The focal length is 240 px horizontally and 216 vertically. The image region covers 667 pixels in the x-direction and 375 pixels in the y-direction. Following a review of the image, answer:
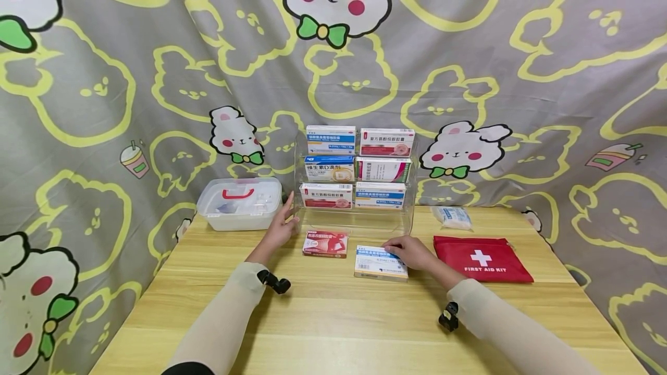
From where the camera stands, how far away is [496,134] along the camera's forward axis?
0.586 meters

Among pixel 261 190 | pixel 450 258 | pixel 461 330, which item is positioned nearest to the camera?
pixel 461 330

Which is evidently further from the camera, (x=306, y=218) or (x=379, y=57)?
(x=306, y=218)

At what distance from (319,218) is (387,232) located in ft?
0.665

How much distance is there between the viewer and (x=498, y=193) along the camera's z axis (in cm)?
70.7

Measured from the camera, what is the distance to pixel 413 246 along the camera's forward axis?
1.769 feet

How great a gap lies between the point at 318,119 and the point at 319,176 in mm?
162

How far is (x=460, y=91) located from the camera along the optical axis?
21.14 inches

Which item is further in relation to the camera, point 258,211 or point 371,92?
point 258,211

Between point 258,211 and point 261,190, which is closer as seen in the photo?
point 258,211

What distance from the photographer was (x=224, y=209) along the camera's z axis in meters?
0.712

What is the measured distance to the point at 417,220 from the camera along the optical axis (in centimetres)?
72.3

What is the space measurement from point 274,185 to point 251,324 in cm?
38.2

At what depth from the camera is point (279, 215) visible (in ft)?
1.985

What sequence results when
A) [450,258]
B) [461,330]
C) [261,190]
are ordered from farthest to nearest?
1. [261,190]
2. [450,258]
3. [461,330]

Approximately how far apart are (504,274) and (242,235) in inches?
26.54

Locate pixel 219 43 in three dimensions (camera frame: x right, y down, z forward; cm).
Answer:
(-21.6, -30.4, 45.8)

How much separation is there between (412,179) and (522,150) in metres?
0.261

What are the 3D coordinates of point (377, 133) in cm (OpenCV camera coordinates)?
(10.9, -15.1, 59.9)

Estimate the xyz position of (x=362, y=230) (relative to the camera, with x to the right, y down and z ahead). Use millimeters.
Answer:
(82, 133, 694)

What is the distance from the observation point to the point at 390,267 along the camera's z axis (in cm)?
57.4

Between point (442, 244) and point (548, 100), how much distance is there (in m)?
0.416

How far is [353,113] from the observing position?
598 millimetres
